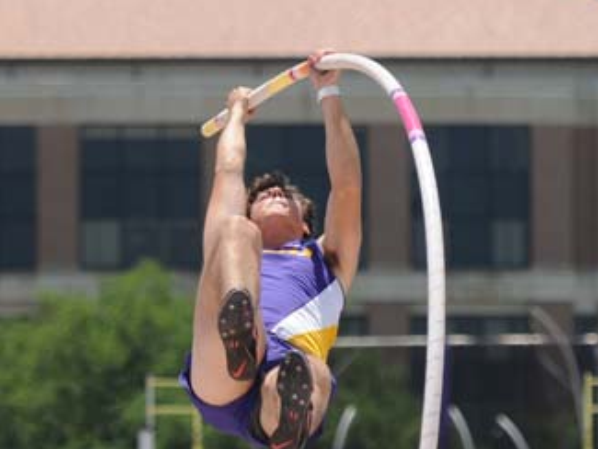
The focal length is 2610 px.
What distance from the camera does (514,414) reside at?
177 ft

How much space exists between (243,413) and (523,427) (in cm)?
4668

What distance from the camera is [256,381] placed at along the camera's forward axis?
10617 mm

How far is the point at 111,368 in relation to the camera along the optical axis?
6385 cm

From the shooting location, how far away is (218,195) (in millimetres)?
10705

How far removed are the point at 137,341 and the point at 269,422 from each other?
5424cm

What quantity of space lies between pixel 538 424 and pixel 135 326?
39.7ft

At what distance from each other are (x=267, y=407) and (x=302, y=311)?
734mm

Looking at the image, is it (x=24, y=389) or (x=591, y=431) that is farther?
(x=24, y=389)

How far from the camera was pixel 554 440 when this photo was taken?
189ft

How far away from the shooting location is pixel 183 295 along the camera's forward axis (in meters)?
75.5

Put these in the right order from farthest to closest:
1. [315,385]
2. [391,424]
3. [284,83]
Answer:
[391,424] > [284,83] > [315,385]

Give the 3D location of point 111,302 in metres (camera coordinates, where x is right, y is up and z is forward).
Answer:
(-4.79, -1.99, 66.65)

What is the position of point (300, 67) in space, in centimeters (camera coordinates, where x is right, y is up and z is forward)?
(1, 72, 1200)

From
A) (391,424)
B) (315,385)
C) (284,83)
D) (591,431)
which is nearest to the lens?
(315,385)

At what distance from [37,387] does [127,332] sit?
261 cm

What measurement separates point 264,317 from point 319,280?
0.43 metres

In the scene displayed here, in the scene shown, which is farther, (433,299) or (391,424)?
(391,424)

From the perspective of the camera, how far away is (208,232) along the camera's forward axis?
10.6 m

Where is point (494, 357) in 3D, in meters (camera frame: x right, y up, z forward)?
(5.81, -3.97, 77.78)

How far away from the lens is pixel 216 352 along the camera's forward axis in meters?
10.4

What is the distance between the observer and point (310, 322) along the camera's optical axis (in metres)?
11.1

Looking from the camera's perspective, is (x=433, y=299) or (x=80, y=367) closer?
(x=433, y=299)
